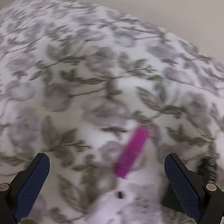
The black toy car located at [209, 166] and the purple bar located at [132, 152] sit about 12.2 cm from each other.
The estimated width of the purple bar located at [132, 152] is 2.3 cm.
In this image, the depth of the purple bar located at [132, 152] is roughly 20.7 cm.
